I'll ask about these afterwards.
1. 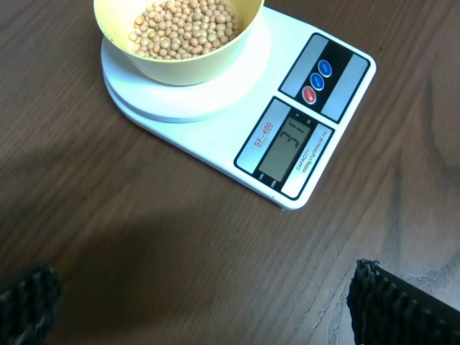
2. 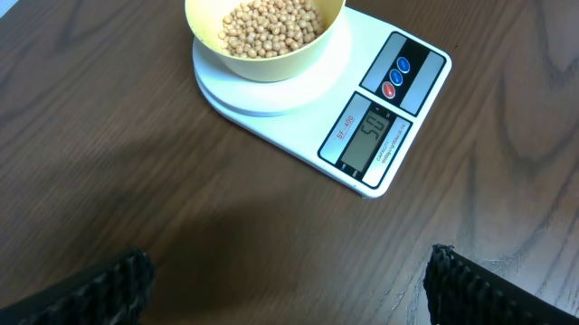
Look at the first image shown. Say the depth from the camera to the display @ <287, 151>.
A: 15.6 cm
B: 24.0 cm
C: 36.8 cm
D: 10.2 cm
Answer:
B
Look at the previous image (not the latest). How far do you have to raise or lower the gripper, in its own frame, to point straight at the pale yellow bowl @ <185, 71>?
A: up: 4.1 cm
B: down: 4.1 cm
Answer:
A
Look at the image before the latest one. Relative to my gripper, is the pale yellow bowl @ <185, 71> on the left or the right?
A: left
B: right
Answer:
A
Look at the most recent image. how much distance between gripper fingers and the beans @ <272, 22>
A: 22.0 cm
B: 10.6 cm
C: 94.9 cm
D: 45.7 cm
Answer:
A
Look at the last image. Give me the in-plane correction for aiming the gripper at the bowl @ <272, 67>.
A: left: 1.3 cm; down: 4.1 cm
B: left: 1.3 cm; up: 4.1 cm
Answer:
B
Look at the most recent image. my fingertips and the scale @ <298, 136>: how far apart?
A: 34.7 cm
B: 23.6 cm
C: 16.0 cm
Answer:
C
